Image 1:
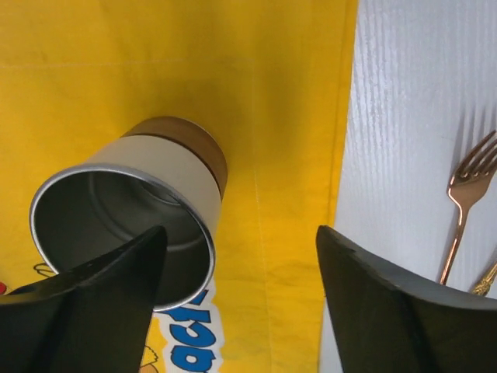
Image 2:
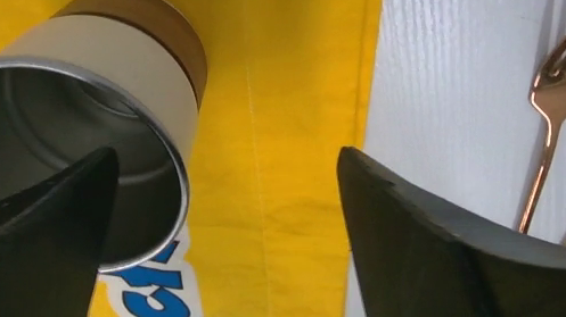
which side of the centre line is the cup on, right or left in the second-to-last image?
left
